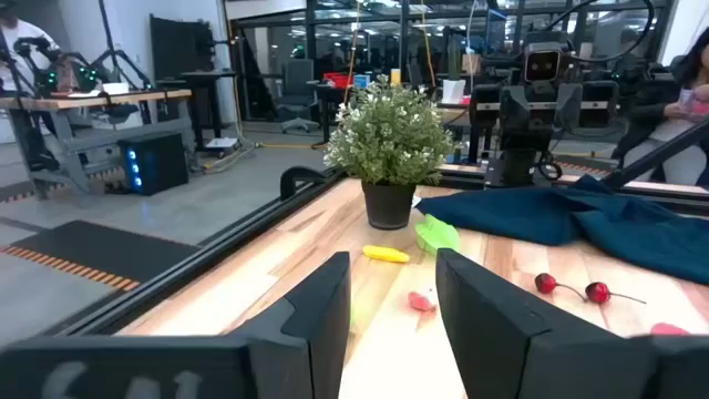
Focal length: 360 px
<question>the depth at the spot at (72, 248)? Answer in meters. Reply in plain English.</question>
<answer>2.27m.</answer>
<question>In the actual world, the spot at (72, 248) is how far from the spot at (104, 126)? Answer in meters. Reply in plain English.</question>
<answer>Looks like 1.47m.</answer>
<question>Check whether the distance from the camera to the spot at (114, 204) is below 6.2m.</question>
<answer>yes</answer>
<question>Looking at this photo, is the spot at (165, 238) or the spot at (478, 289) farther from where the picture was taken? Reply in plain English.</question>
<answer>The more distant is the spot at (165, 238).</answer>
<question>So how far away from us is the spot at (250, 325) in this picture? Answer in meters. Reply in plain English.</question>
<answer>Close to 0.06m.</answer>
<question>Tell me the distance between the camera and the spot at (28, 245). Answer in meters. Reply in plain English.</question>
<answer>Somewhere near 2.30m.</answer>
<question>Can you measure the spot at (28, 245) to the spot at (478, 289)? Answer in meters. Reply in plain English.</question>
<answer>Estimated: 3.11m.</answer>
